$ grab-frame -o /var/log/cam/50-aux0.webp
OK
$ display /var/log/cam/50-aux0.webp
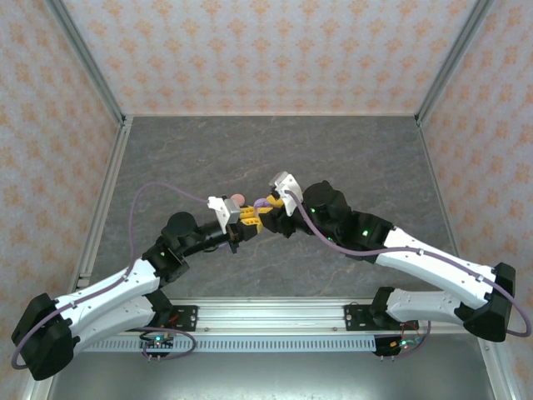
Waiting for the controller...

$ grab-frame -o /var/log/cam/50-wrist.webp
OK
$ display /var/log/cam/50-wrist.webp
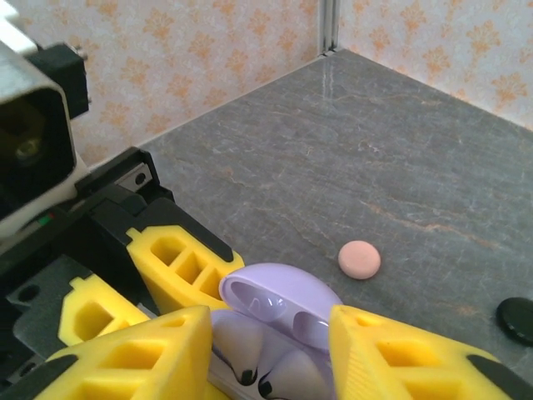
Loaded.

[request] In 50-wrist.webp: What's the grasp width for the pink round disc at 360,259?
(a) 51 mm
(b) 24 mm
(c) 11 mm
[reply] (a)
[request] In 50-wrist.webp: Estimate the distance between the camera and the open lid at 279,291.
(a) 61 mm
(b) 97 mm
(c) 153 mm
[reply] (b)
